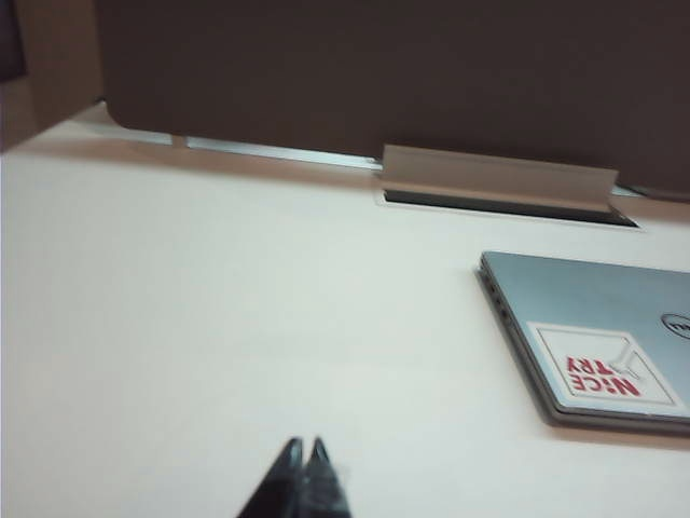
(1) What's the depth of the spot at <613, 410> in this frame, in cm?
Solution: 33.8 cm
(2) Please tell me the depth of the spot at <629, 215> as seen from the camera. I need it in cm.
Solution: 75.5 cm
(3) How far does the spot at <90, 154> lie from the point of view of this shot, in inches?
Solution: 27.4 in
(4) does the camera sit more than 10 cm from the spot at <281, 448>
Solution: yes
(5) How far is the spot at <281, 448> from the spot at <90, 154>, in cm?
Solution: 57.9 cm
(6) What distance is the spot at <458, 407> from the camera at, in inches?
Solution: 13.7 in
